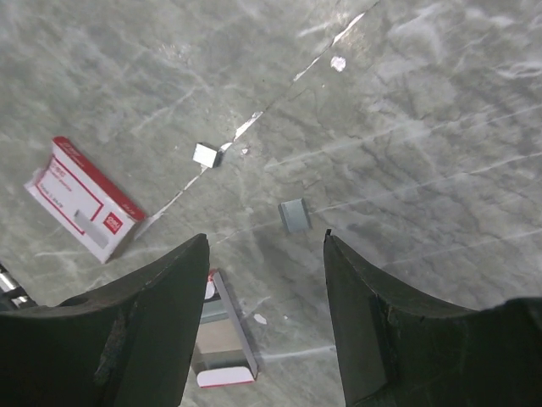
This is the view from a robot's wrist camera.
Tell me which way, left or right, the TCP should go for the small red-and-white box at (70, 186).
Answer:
Left
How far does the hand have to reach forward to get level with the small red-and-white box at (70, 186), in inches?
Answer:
1.8 in
